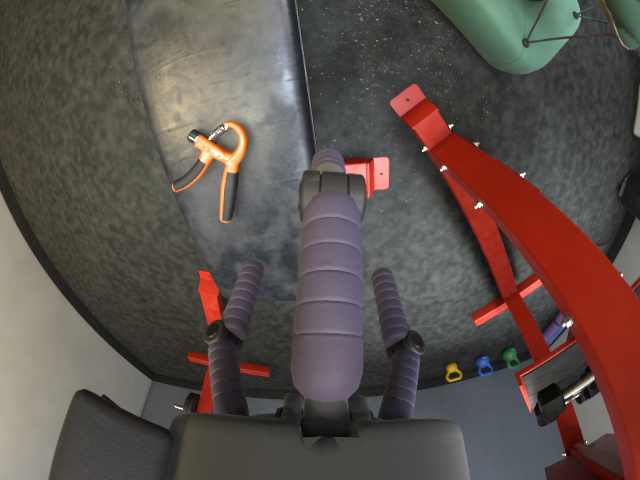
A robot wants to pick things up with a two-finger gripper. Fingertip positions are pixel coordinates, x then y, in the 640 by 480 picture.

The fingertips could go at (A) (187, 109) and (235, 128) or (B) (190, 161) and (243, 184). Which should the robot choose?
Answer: B

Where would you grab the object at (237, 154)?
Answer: [[195, 153], [246, 181]]

